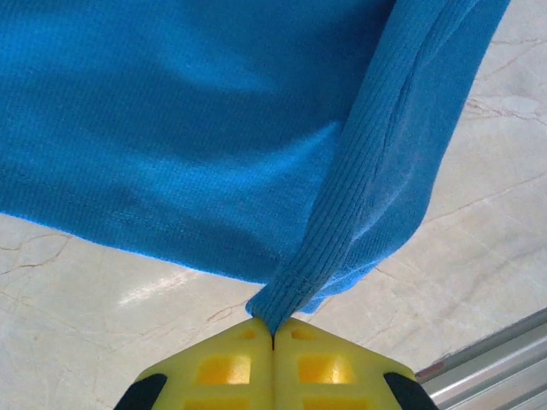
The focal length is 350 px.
Estimate how far from the lens the surface at column 47, row 319 is. Answer in a sentence.
Answer: The depth of the surface at column 47, row 319 is 14.6 centimeters.
What margin of depth does the surface at column 509, row 112 have over the surface at column 249, row 97? Answer in a sentence.
Answer: In this image, the surface at column 509, row 112 is behind the surface at column 249, row 97 by roughly 3.7 centimeters.
Compute the depth of the blue cloth at pixel column 170, row 123 in camera coordinates. Answer in a sentence.
Answer: The camera's distance to the blue cloth at pixel column 170, row 123 comes out to 13.3 centimeters.
Camera distance of the table at pixel column 81, row 327? Answer in a sentence.
Answer: The table at pixel column 81, row 327 appears at a camera distance of 15.0 centimeters.
